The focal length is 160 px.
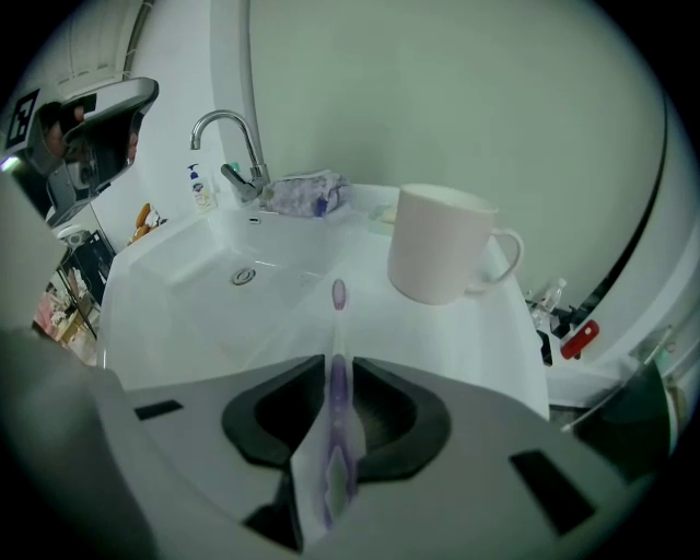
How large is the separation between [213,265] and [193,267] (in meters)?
0.085

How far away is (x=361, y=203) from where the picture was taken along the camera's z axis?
0.331 meters

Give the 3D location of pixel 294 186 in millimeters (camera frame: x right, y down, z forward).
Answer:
(-93, -170, 272)

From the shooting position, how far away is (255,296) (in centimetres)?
35.4

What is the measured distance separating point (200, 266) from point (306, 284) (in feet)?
1.427

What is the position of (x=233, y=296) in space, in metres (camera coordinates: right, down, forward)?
(-0.276, 0.044, 0.360)

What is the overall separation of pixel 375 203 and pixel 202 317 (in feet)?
1.560

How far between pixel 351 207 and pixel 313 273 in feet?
0.579

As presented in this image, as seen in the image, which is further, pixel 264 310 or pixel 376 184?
pixel 376 184

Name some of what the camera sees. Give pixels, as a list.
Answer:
- cup (443, 259)
- purple toothbrush (337, 356)

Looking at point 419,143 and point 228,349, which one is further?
point 419,143

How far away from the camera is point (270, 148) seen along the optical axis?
52.2 centimetres

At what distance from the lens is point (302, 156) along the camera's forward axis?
0.508 metres

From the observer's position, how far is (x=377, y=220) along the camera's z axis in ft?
0.859

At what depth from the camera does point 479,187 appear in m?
0.360

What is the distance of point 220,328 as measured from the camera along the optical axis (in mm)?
297

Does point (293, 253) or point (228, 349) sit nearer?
point (228, 349)

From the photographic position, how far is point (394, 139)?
37.6 cm
